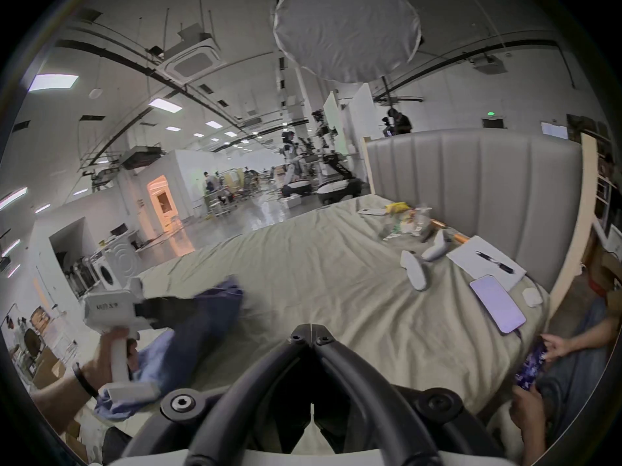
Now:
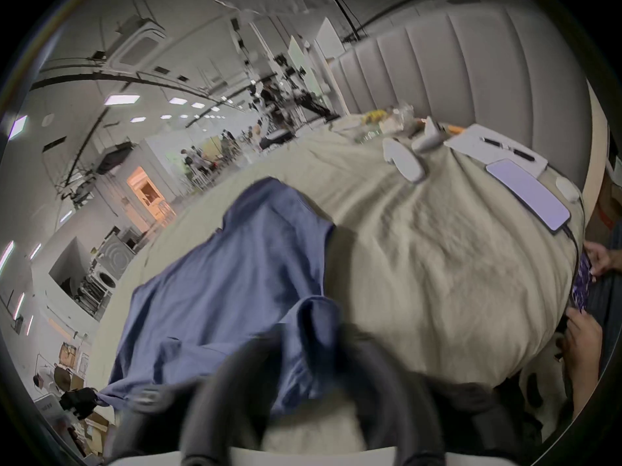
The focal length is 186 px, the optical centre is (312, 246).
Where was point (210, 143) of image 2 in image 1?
[233, 174]
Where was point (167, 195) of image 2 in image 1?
[181, 211]
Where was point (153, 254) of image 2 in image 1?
[177, 282]
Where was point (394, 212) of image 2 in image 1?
[402, 315]
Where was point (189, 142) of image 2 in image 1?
[213, 166]
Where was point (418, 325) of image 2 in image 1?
[405, 382]
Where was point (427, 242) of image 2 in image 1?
[418, 339]
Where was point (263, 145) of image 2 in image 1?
[284, 193]
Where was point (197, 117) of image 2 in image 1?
[226, 144]
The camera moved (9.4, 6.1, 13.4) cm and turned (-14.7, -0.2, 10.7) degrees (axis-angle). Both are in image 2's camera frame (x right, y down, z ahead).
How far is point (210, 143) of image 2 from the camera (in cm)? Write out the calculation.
In image 1: (233, 174)
Lens distortion: too large to triangulate
Depth by eye: about 543.2 cm
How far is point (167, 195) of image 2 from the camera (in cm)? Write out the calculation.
In image 1: (181, 211)
Lens distortion: too large to triangulate
Depth by eye: about 545.1 cm
